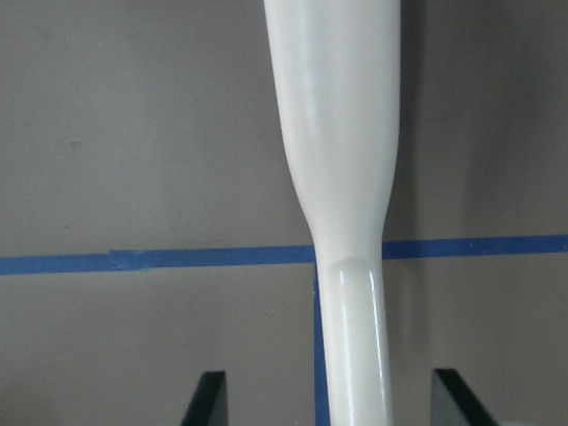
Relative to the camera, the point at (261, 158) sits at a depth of 209 mm.
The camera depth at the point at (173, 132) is 205 mm.
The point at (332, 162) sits 152 mm from the camera.
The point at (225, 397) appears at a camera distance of 152 mm.
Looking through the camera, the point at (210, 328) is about 248 mm away.
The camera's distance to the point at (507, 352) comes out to 257 mm.
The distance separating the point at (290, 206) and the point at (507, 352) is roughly 147 mm.
